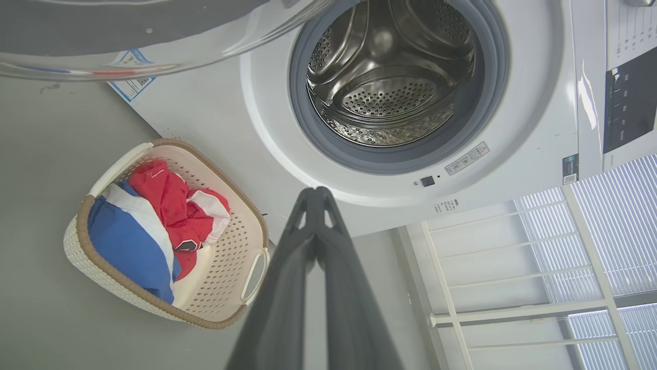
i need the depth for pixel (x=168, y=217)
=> approx. 43 cm
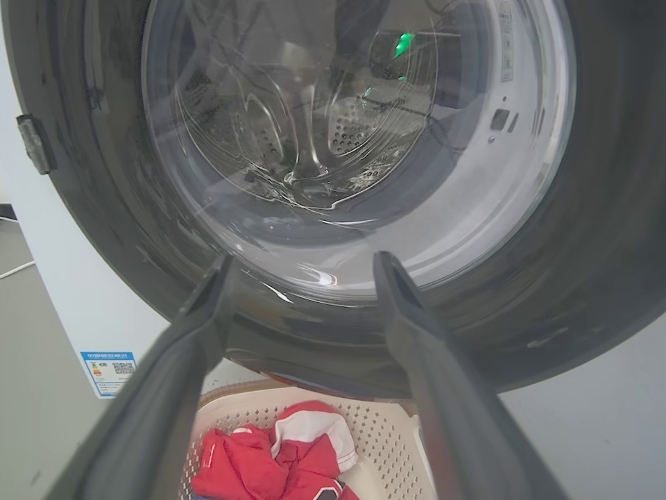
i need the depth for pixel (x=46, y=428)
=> approx. 50 cm
